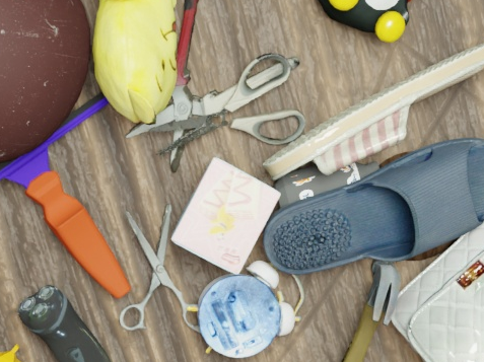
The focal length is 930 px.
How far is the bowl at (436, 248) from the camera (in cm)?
99.4
